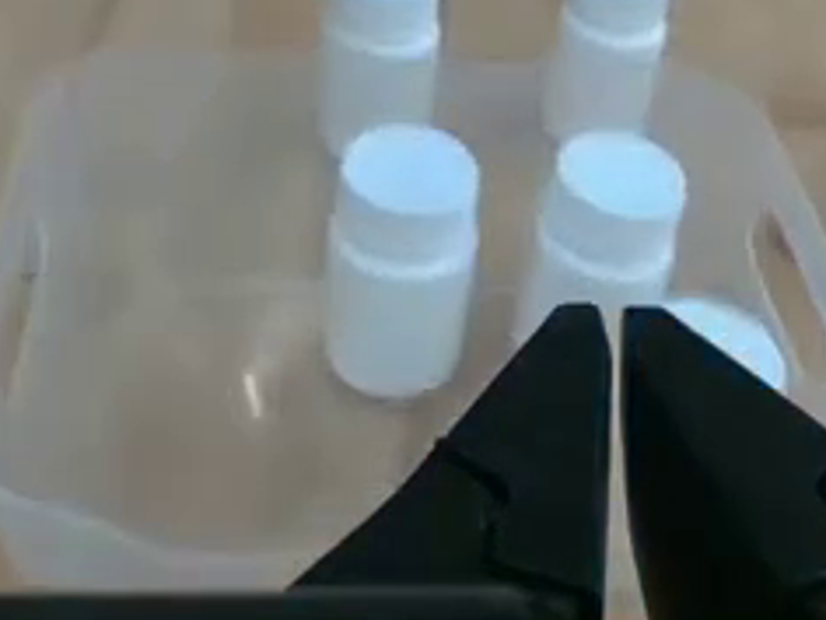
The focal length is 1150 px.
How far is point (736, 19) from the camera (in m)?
0.526
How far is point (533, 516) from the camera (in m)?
0.066
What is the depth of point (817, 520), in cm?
6.7
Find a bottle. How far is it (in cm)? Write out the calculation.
Location: (407, 197)
Edges: (331, 255), (470, 267)
Apparent span = √((470 - 331)² + (267 - 255)²) = 140 px
True span ≈ 3.6 cm
Distance = focal length × true span / apparent span = 1150 × 3.6 / 140 = 29.6 cm
